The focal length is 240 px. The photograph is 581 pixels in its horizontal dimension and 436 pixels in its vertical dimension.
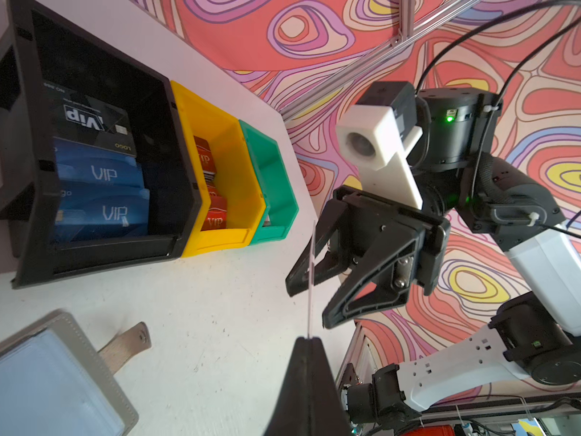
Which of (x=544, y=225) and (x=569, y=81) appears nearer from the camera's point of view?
(x=544, y=225)

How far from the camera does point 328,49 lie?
0.689m

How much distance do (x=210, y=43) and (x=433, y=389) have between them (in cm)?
76.8

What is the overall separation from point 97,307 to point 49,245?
0.253ft

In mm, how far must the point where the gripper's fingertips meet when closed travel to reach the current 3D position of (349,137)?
119

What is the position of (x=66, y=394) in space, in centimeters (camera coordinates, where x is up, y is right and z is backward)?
(-11.4, -15.4, -18.0)

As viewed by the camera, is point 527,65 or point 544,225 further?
point 527,65

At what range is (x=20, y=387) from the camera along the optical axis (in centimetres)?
16.4

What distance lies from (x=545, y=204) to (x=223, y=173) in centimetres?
39.1

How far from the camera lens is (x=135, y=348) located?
0.720 feet

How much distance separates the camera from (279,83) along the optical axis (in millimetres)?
743

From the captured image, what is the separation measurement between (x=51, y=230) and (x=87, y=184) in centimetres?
7.7

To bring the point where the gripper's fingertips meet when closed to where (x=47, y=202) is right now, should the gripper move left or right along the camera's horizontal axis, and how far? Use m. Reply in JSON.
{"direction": "left", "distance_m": 0.150}

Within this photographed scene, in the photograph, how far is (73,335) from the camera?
196 millimetres

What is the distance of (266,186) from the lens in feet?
1.625

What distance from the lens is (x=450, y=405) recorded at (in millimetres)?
698

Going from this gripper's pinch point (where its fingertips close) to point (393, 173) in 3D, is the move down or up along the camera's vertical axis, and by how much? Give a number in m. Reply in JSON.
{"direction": "up", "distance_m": 0.079}

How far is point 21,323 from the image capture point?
0.181 m

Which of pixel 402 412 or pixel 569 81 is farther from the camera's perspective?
pixel 569 81

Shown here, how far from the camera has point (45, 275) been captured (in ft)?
0.566

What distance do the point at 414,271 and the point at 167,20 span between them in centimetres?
58.5

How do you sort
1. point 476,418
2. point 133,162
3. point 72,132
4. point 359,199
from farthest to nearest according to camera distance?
1. point 476,418
2. point 133,162
3. point 72,132
4. point 359,199

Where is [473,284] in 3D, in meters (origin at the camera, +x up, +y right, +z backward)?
(-0.176, 0.524, -0.661)

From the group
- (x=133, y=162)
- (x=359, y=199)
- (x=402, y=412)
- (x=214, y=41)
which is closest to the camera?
(x=359, y=199)

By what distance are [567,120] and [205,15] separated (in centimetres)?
87.6

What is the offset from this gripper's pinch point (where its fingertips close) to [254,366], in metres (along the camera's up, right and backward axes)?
(-0.144, -0.055, -0.252)

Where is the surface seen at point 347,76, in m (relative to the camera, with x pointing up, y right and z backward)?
(0.440, 0.193, -0.791)
